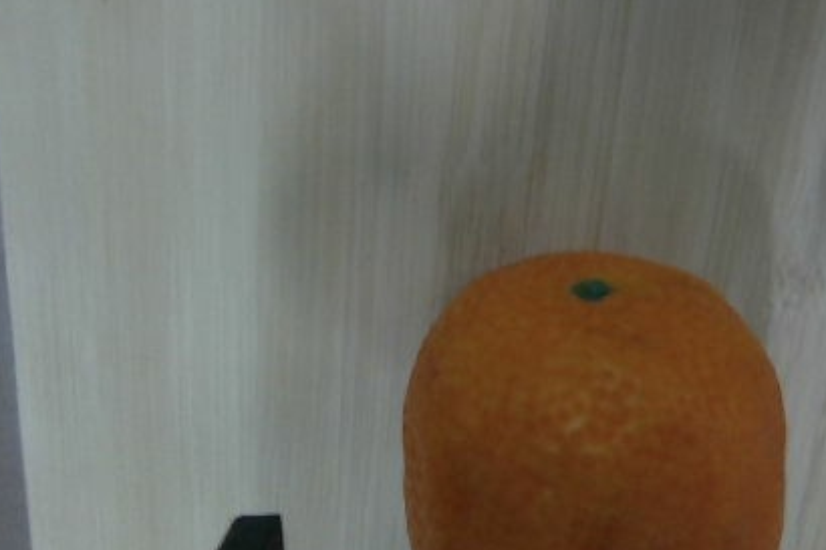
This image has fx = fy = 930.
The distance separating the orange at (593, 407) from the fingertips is 2.7 cm.
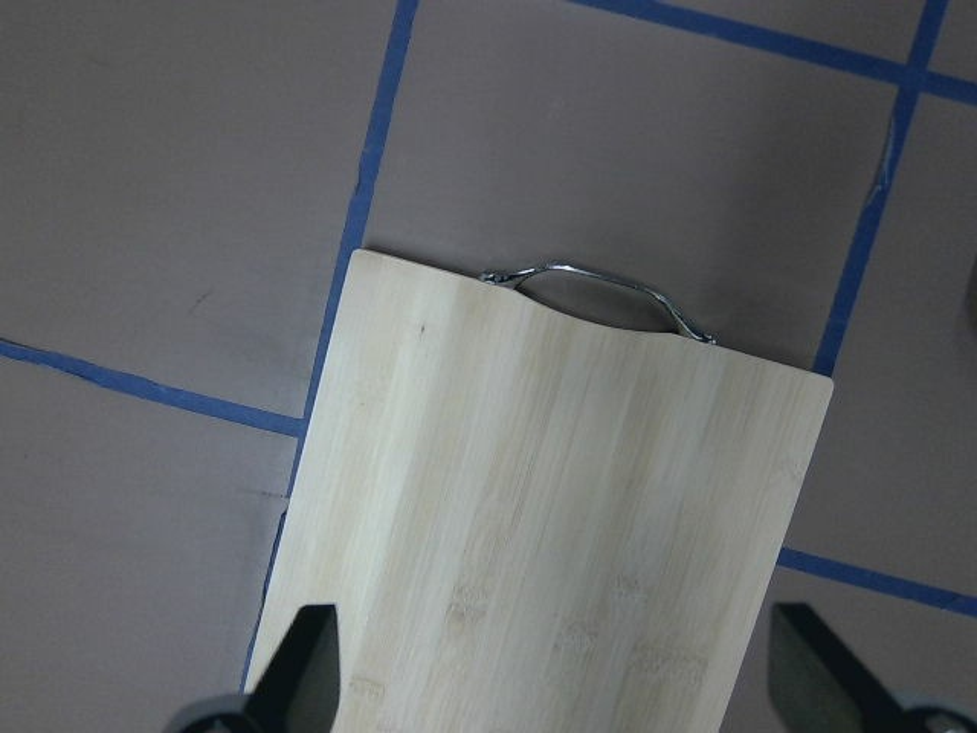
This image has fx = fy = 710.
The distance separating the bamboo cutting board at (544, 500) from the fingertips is 18.8 cm.
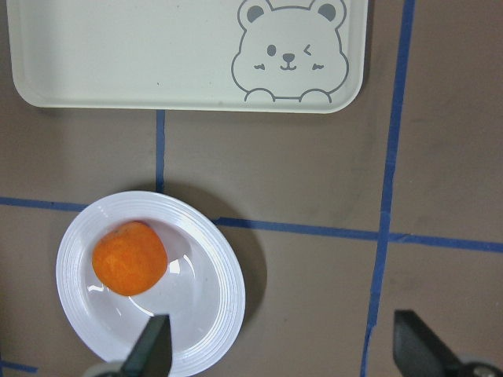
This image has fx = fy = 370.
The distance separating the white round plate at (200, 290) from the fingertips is 27.7 cm.
